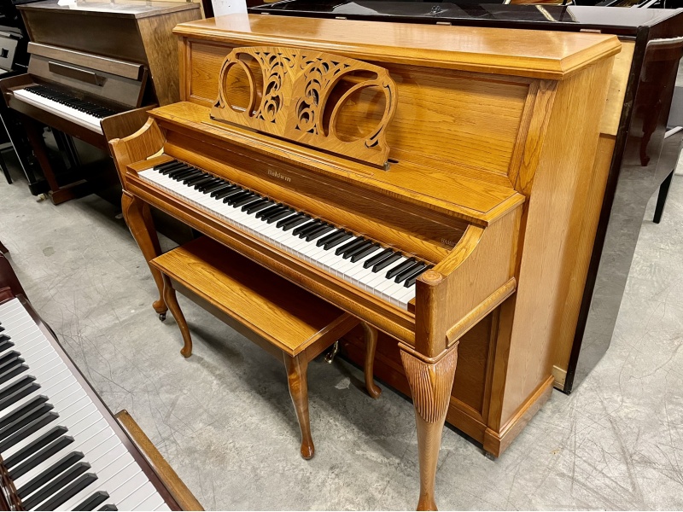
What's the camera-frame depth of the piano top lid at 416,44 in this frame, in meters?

about 2.23 m

